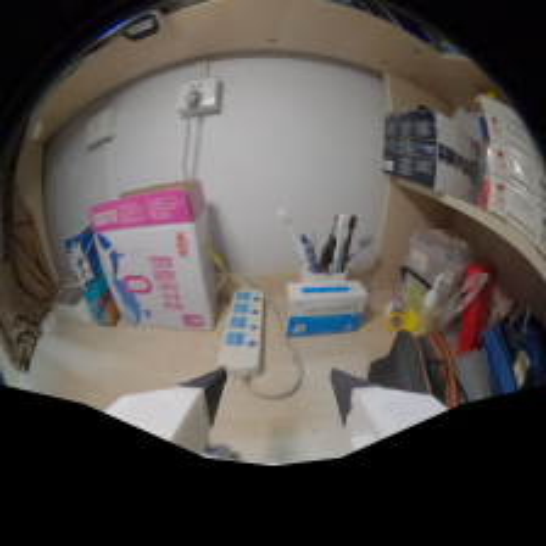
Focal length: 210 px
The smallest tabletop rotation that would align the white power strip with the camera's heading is 1°.
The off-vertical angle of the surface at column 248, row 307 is 88°.
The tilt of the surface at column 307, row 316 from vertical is 1°.
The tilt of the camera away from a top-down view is 59°.
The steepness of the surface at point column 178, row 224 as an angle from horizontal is 88°.
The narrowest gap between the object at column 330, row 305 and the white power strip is 0.049 m.
